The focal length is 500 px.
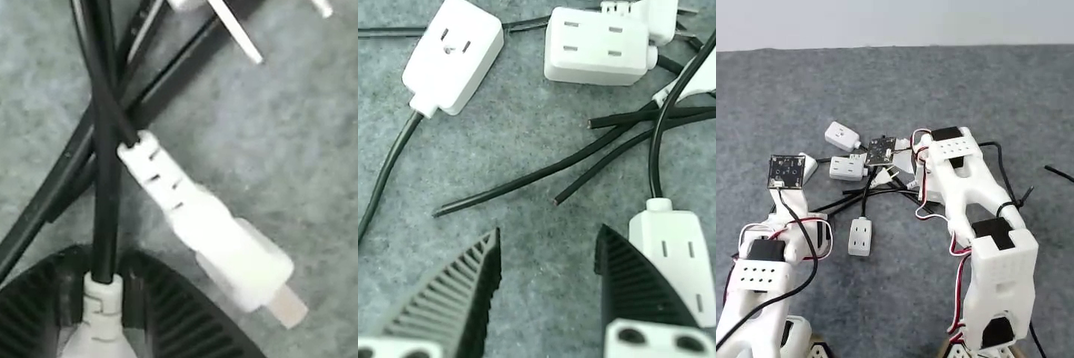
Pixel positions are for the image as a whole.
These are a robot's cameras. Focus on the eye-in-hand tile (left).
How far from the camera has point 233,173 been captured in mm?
116

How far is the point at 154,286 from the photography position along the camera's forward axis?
11.0cm

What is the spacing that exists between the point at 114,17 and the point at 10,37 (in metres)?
0.020

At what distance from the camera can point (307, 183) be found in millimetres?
121

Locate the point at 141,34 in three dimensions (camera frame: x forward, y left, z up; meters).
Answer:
(0.093, 0.007, 0.027)

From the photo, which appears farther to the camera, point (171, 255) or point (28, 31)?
point (171, 255)

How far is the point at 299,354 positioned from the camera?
14.5 cm

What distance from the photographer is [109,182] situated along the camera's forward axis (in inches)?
3.83

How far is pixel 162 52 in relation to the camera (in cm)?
10.1

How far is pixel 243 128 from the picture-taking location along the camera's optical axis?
112 millimetres

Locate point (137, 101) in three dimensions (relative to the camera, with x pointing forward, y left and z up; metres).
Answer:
(0.102, 0.008, 0.016)

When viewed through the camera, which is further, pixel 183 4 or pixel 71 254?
pixel 71 254

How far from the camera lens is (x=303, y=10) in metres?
0.103

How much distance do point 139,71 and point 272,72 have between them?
0.028 metres

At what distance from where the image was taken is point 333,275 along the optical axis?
0.440ft

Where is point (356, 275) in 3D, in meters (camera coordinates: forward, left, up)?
(0.135, -0.045, -0.025)

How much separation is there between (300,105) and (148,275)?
0.049 metres

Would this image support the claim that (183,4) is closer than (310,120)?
Yes

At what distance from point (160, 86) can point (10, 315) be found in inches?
2.14
